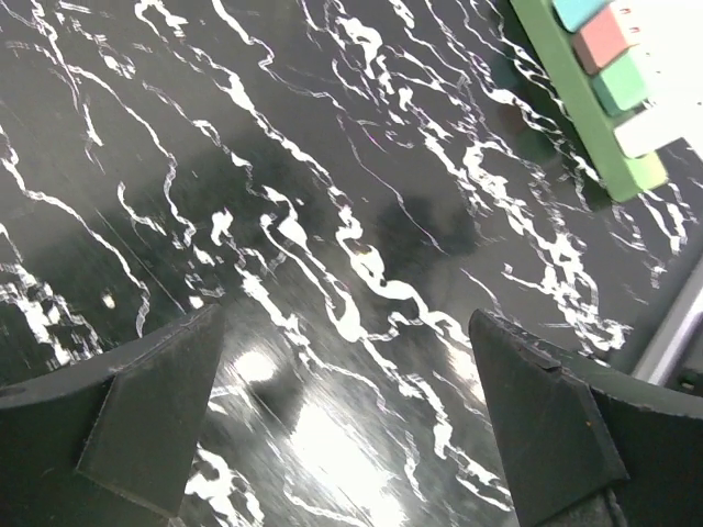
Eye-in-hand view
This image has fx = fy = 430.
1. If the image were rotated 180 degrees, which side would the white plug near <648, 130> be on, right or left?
left
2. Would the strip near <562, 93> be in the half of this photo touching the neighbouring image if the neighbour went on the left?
no
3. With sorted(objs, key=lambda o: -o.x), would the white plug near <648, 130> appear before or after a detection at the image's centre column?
before
